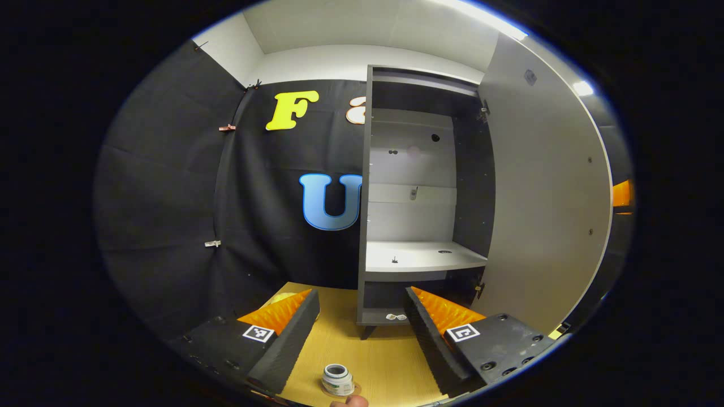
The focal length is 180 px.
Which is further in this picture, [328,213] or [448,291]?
[328,213]

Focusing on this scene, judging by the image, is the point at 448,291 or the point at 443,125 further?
the point at 443,125

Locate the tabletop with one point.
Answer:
[390, 362]

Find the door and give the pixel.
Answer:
[543,203]

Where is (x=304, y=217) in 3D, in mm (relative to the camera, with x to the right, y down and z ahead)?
(-276, 68, 850)

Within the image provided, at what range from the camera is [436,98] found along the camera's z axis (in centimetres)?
48.4

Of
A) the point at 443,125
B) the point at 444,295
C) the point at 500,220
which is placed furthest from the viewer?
the point at 443,125

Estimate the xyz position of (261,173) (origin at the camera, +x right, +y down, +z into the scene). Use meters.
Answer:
(-0.519, -0.186, 0.831)

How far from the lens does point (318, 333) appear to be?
1.538 feet

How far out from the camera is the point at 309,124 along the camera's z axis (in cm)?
85.4

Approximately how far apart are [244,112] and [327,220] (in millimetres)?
928

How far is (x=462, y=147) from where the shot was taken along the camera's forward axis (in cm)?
58.8

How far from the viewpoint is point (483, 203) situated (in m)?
0.46

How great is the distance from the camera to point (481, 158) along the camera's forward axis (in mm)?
463

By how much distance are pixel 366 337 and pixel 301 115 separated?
1192 mm

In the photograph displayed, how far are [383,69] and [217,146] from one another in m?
0.92

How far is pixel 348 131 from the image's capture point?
87.1 cm

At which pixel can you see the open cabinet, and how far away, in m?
[416,226], 0.676 m

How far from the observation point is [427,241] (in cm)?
67.7

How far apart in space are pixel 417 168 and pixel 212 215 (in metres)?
1.04
